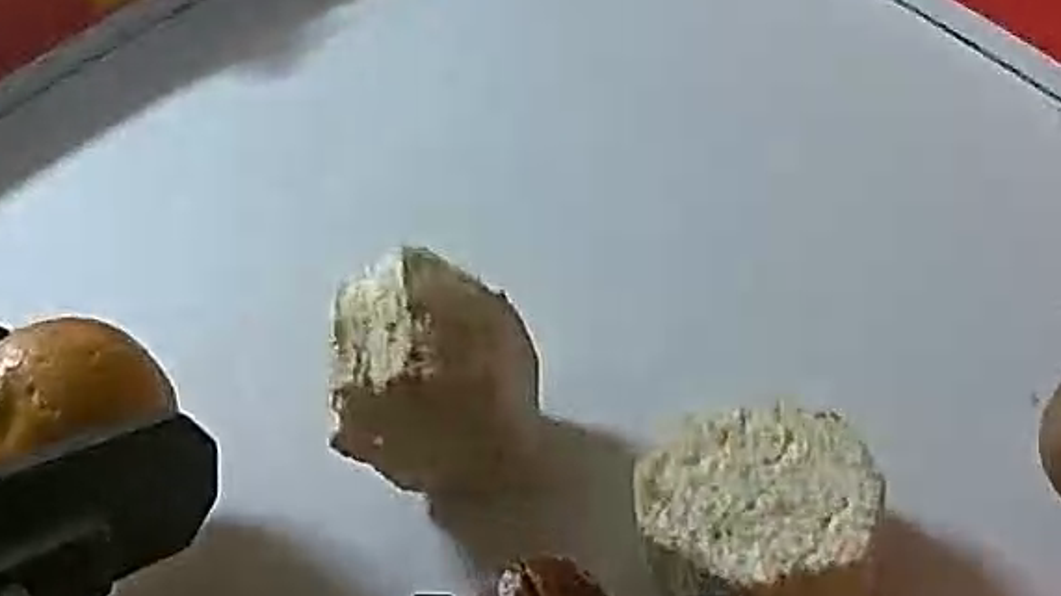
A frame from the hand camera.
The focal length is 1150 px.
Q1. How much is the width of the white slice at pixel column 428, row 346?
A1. 1.0 inches

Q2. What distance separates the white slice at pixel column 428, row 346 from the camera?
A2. 5.3 inches

